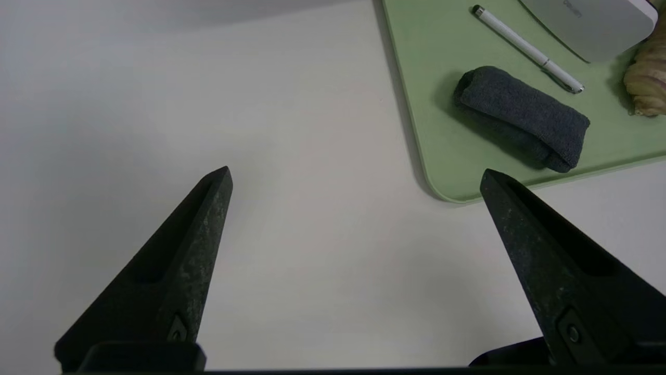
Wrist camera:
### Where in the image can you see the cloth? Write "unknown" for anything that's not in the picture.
<520, 117>

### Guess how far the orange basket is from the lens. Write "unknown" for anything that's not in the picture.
unknown

